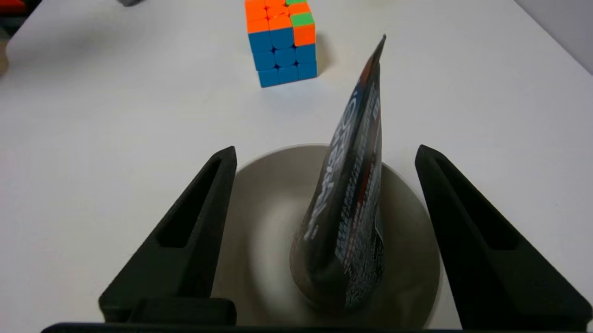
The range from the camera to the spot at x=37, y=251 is 20.1 cm.
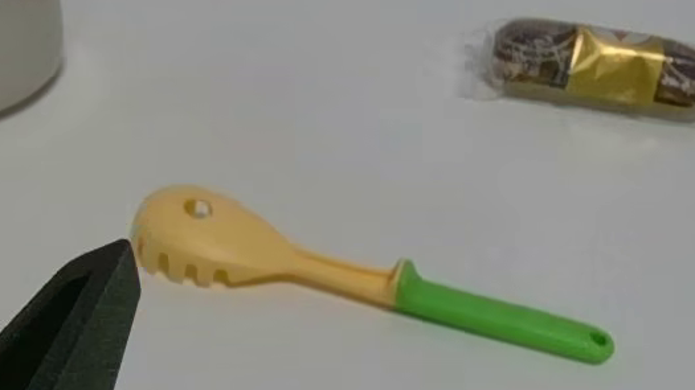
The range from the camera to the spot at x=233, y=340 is 28.1 cm.
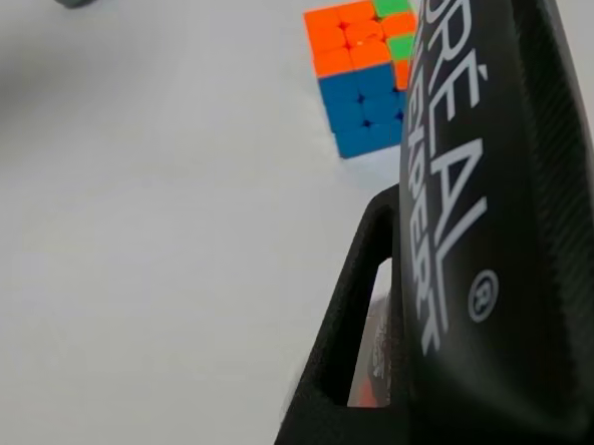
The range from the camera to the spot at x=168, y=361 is 30.2 cm.
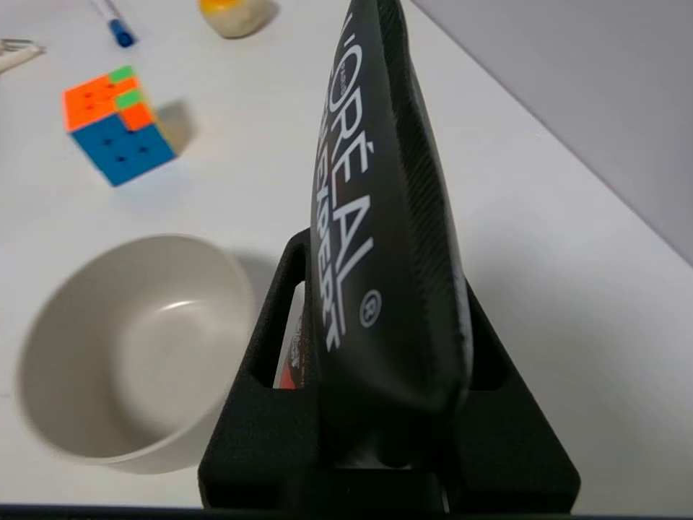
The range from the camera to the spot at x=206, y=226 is 32.1 cm.
